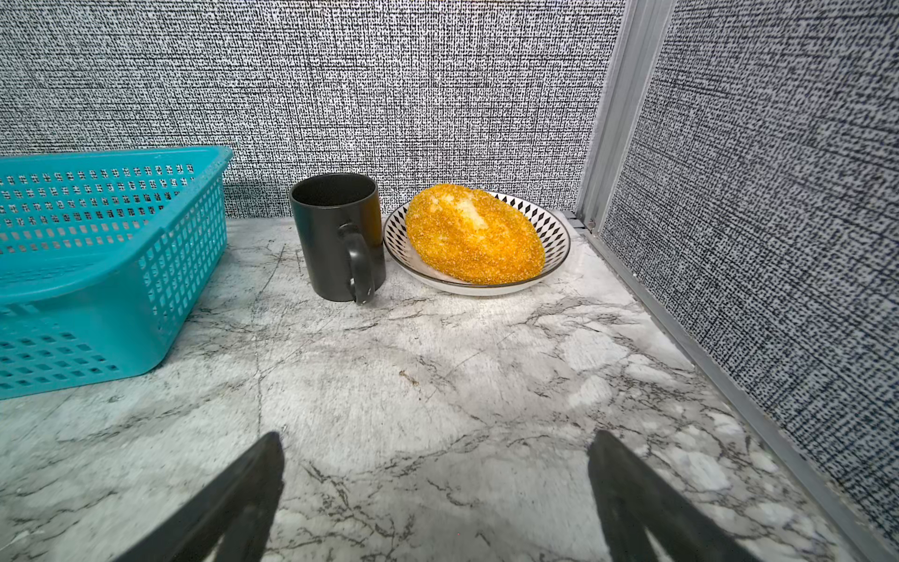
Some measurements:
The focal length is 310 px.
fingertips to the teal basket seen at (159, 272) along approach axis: 15 cm
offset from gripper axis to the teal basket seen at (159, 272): 22 cm to the left, 2 cm down
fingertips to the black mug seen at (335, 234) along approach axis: 20 cm
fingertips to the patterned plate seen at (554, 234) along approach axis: 29 cm
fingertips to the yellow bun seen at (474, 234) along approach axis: 23 cm
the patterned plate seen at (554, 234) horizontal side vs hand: right
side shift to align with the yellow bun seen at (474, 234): 3 cm to the right
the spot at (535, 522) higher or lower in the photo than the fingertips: lower
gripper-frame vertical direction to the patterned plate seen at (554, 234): down
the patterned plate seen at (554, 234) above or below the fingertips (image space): above
